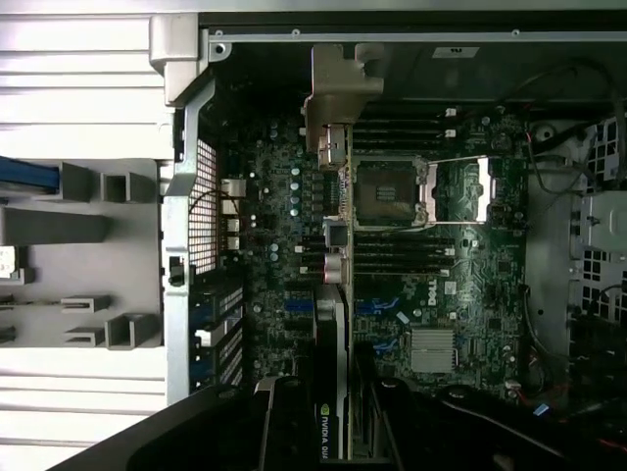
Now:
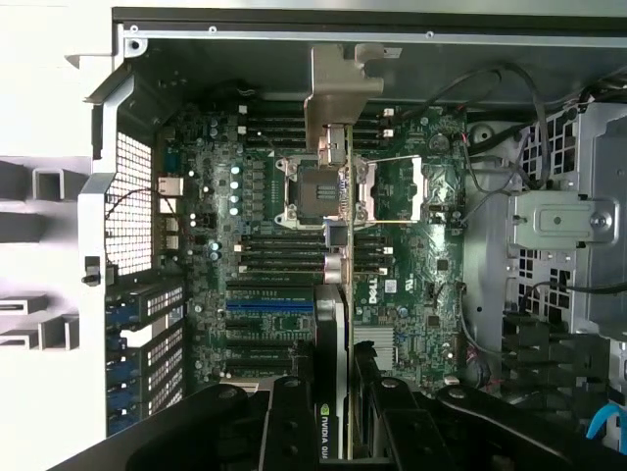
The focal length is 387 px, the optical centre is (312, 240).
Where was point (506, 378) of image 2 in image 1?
[576, 383]
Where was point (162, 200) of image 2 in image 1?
[226, 201]
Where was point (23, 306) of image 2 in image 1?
[89, 305]
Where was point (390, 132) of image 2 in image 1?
[452, 133]
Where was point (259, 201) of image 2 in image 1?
[318, 202]
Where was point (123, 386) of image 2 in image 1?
[198, 384]
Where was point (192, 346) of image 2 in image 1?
[251, 346]
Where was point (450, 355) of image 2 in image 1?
[512, 359]
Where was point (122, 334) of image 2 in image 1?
[197, 333]
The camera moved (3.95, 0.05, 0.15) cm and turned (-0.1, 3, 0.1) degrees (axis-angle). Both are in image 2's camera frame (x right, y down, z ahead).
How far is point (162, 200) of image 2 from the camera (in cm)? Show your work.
Same point in image 1: (226, 201)
Lens distortion: small
Without the rotation = (226, 201) rotated by (0.1, -3, -0.1) degrees = (204, 200)
Parallax in x = 204 - 162 = 42 px
Pixels from centre = 204 - 312 = -108 px
Depth = (focal length * move right - pixels from centre * move ahead) / parallax = (387 * 3.95 - (-108) * 0.15) / 42 = (1528.65 - (-16.2)) / 42 = 1544.85 / 42 = 36.8 cm
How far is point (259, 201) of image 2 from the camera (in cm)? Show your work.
Same point in image 1: (318, 202)
Lens distortion: small
Without the rotation = (318, 202) rotated by (0.1, -3, -0.1) degrees = (298, 201)
Parallax in x = 298 - 259 = 39 px
Pixels from centre = 298 - 312 = -14 px
Depth = (focal length * move right - pixels from centre * move ahead) / parallax = (387 * 3.95 - (-14) * 0.15) / 39 = (1528.65 - (-2.1)) / 39 = 1530.75 / 39 = 39.2 cm
